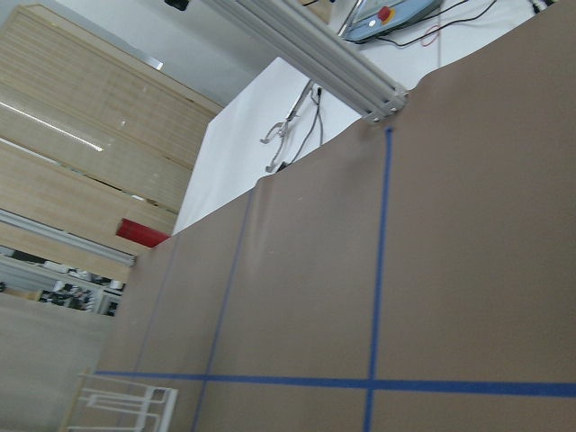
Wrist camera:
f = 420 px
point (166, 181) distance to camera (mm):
2176
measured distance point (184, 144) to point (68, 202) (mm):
762
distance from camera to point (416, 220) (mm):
497
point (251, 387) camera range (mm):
636
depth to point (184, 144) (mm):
2369
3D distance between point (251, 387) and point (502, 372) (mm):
393
